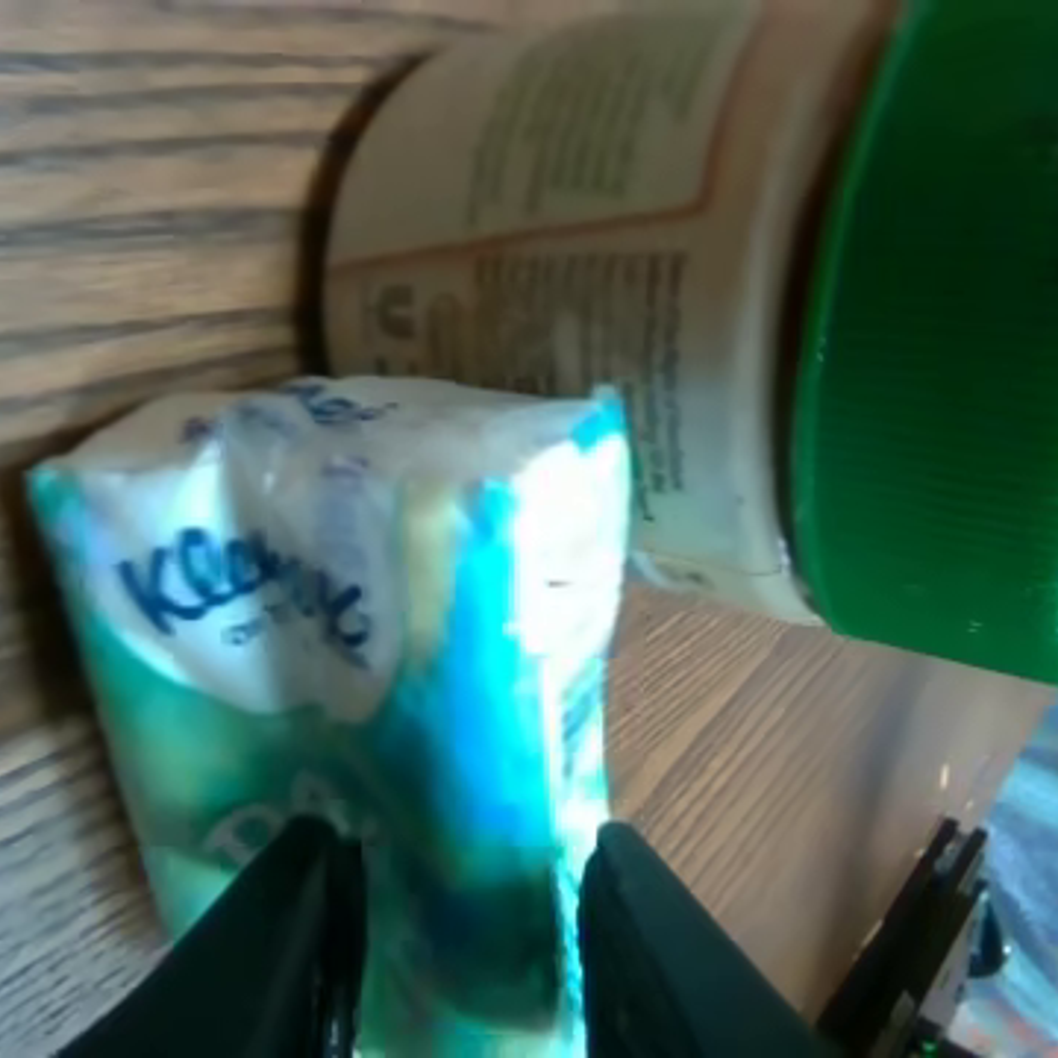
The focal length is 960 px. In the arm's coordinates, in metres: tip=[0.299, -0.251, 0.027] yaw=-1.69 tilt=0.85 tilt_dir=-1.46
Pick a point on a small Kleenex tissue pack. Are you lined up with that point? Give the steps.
Small Kleenex tissue pack: pixel (354, 618)
Where the gripper would land if it went straight down: (448, 868)
Offset right in the image ≈ -0.010 m
Offset up in the image ≈ 0.029 m
Image right, in the arm's axes = (cos(yaw), sin(yaw)) = (cos(-1.69), sin(-1.69)) = (-0.119, -0.993)
Image up, in the arm's axes = (-sin(yaw), cos(yaw)) = (0.993, -0.119)
Move = offset right × image right + offset up × image up = -0.010 × (-0.119, -0.993) + 0.029 × (0.993, -0.119) = (0.030, 0.006) m
New position = tip + move = (0.299, -0.251) + (0.030, 0.006) = (0.329, -0.245) m
Length of the move = √(0.030² + 0.006²) = 0.031 m
Lined up (within 0.02 m)? 0.031 ≥ 0.02, so no
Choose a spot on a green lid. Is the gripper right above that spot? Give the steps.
Green lid: pixel (1015, 295)
Where the gripper would land if it went straight down: (448, 868)
Offset right in the image ≈ 0.016 m
Offset up in the image ≈ 0.057 m
Image right, in the arm's axes = (cos(yaw), sin(yaw)) = (cos(-1.69), sin(-1.69)) = (-0.119, -0.993)
Image up, in the arm's axes = (-sin(yaw), cos(yaw)) = (0.993, -0.119)
Move = offset right × image right + offset up × image up = 0.016 × (-0.119, -0.993) + 0.057 × (0.993, -0.119) = (0.055, -0.023) m
New position = tip + move = (0.299, -0.251) + (0.055, -0.023) = (0.354, -0.274) m
Length of the move = √(0.055² + (-0.023)²) = 0.060 m
Lined up (within 0.02 m)? 0.060 ≥ 0.02, so no
